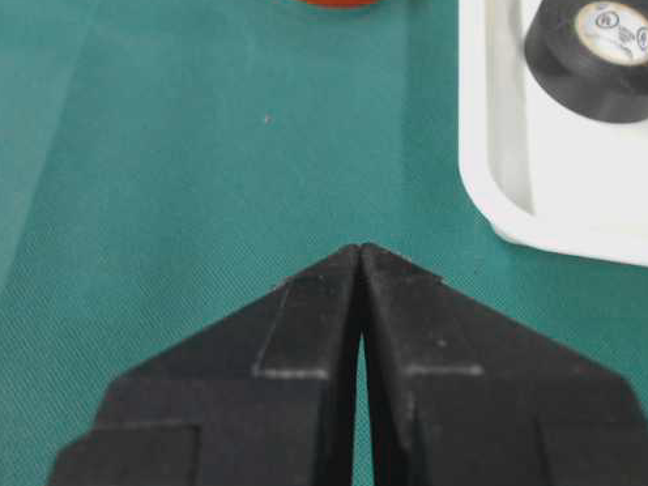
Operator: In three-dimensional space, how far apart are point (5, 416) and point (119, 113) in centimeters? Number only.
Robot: 12.4
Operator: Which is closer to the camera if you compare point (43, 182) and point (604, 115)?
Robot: point (43, 182)
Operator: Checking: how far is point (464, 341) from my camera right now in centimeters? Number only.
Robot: 10.2
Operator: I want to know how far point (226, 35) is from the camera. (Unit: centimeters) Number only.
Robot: 35.8
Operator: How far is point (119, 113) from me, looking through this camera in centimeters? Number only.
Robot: 32.9
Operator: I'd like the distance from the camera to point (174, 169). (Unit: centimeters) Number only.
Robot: 31.9
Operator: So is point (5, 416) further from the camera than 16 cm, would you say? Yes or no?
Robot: yes
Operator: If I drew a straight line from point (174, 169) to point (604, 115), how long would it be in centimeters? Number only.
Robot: 18.1
